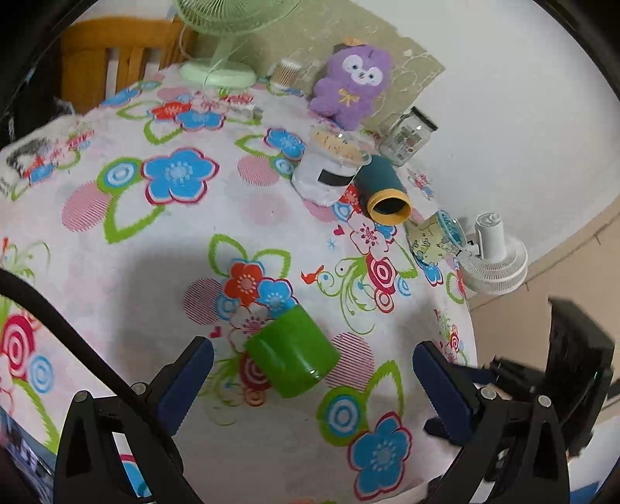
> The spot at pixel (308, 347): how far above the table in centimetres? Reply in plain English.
It's 5.0 centimeters up.
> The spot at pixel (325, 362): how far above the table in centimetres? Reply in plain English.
Its height is 5.0 centimeters.
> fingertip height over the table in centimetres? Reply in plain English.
I'd estimate 6.3 centimeters.
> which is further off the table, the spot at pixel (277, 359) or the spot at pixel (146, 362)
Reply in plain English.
The spot at pixel (277, 359) is higher.
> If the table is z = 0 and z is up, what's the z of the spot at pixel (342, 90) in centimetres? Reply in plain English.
Its height is 7.6 centimeters.
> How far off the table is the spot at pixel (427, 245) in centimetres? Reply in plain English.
Its height is 3.1 centimeters.
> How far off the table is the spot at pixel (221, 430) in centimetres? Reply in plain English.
It's 0.0 centimeters up.
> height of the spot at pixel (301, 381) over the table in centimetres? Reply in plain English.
It's 4.5 centimeters up.
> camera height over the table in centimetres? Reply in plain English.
The camera is at 17.8 centimeters.
